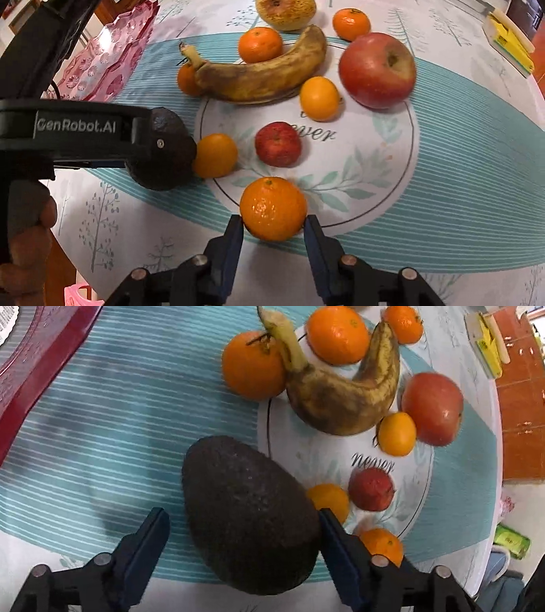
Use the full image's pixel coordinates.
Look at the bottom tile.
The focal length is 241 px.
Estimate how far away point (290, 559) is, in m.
0.09
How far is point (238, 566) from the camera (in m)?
0.09
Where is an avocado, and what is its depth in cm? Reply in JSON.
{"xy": [249, 517], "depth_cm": 8.7}
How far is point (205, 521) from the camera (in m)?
0.09
